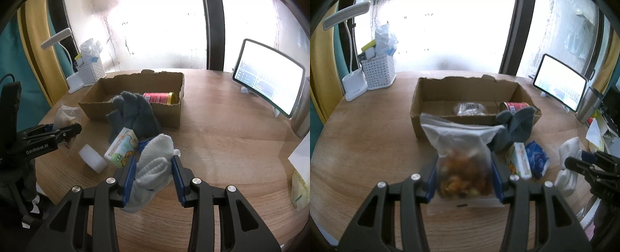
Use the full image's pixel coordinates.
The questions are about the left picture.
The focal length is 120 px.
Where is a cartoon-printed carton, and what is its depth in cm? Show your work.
Position in the image: (122, 149)
Edge pixels: (110, 164), (134, 132)
Size in the image = √((134 − 110)² + (164 − 132)²) = 40 px
Physical size ≈ 6.5 cm
Depth = focal length × physical size / size in the image = 120 × 6.5 / 40 = 19.5 cm
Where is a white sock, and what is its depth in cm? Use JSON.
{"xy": [155, 164], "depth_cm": 9.9}
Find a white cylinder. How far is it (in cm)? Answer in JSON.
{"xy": [92, 158], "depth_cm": 18.7}
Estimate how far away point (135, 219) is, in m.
0.14
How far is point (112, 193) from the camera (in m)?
0.07
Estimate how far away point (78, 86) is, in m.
0.49
